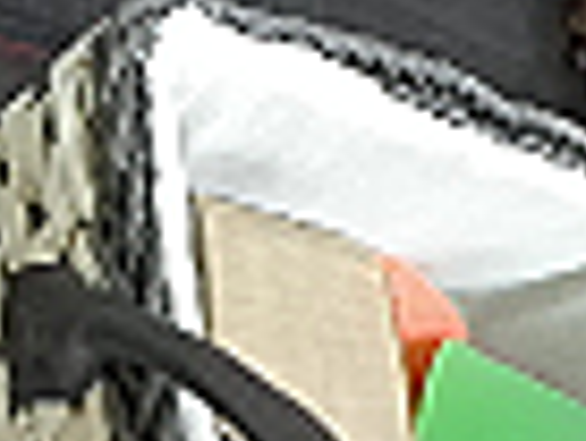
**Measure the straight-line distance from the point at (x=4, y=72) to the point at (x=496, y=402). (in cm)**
75cm

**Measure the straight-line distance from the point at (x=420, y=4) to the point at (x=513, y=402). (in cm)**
128cm

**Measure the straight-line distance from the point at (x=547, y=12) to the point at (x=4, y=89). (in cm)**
141cm

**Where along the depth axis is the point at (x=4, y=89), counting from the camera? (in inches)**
36in

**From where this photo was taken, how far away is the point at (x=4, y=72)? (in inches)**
36in

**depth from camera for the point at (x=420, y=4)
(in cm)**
156cm

